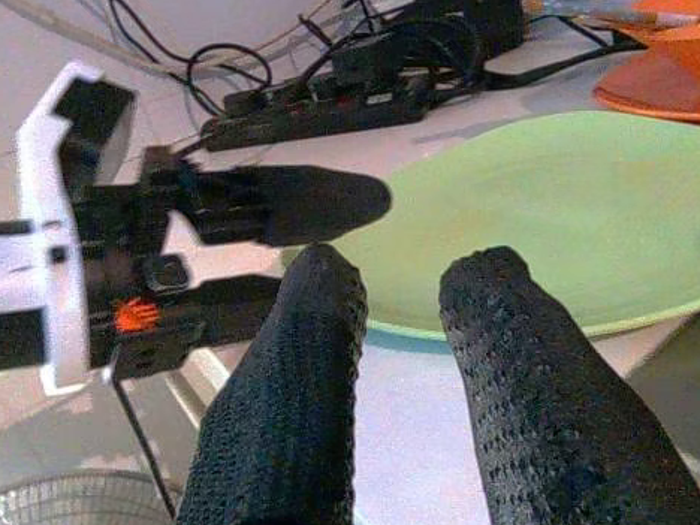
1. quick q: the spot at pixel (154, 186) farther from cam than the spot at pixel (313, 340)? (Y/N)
Y
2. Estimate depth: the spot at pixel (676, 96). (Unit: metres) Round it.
Estimated at 0.36 m.
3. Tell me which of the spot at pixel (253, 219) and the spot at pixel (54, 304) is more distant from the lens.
The spot at pixel (253, 219) is more distant.
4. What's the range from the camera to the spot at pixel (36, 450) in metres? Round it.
That's 0.72 m.
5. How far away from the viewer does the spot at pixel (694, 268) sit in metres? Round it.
0.22 m from the camera.
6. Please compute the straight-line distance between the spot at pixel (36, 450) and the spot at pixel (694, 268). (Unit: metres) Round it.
That's roughly 0.73 m.
